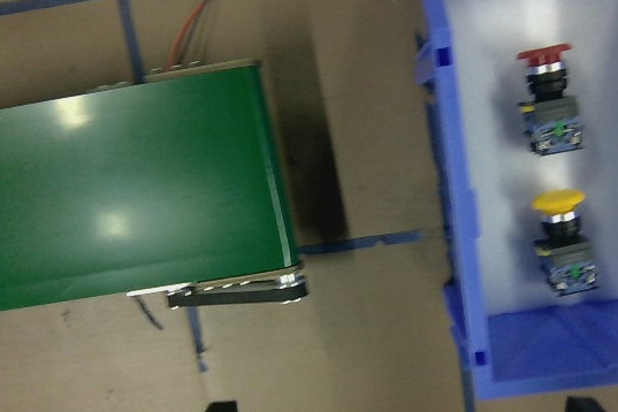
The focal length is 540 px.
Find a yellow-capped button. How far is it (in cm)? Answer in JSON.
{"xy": [557, 201], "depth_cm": 40.1}
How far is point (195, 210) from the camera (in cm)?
39.7
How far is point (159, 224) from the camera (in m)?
0.40
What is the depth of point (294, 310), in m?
0.49
